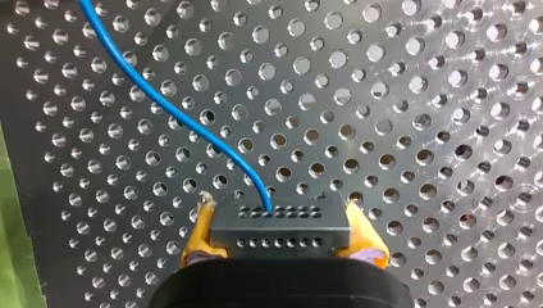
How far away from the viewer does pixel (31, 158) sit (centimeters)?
25.3 cm
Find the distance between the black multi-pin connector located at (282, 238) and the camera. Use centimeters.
11.9 cm
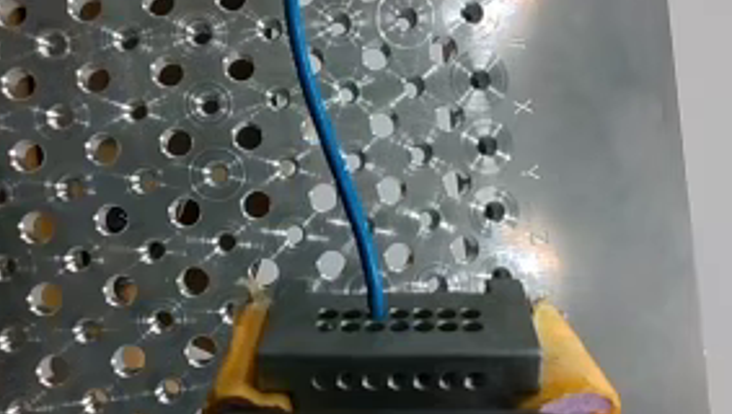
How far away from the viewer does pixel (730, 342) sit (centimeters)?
24.8 cm
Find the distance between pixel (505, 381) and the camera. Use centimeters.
10.6 cm
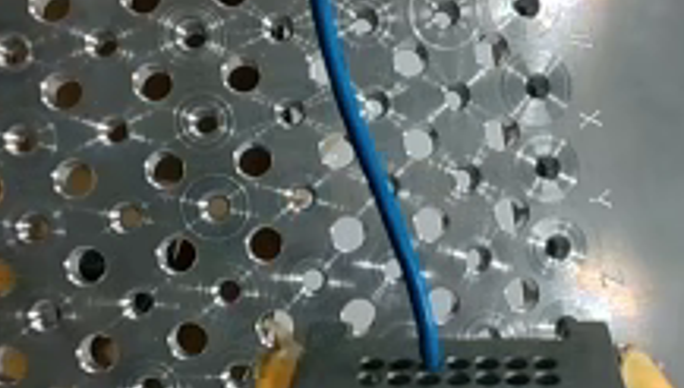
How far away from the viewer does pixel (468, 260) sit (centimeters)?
22.8 cm
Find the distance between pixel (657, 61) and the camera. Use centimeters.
23.2 cm
